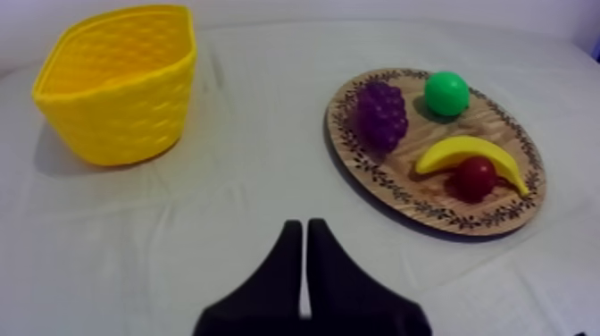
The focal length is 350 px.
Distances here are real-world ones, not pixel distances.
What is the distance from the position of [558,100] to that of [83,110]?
832 mm

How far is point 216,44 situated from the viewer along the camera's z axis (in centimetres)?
60.4

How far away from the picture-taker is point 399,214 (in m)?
0.360

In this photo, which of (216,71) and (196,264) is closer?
(196,264)

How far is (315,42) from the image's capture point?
2.079ft

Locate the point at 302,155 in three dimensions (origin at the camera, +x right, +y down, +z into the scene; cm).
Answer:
(0.3, -1.8, 41.7)

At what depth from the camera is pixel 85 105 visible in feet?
0.966

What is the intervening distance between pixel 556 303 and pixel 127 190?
0.496 meters

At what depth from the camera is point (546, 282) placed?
0.960 feet

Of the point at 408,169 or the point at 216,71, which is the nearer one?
the point at 408,169

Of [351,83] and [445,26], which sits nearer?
[351,83]

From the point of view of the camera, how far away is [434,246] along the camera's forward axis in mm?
332

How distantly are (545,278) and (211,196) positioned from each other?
0.385 meters

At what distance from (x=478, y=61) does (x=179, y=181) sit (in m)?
0.649

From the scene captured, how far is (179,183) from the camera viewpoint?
375mm

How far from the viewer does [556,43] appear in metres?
0.878

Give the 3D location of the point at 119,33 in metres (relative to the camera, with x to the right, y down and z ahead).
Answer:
(-0.269, -0.204, 0.434)
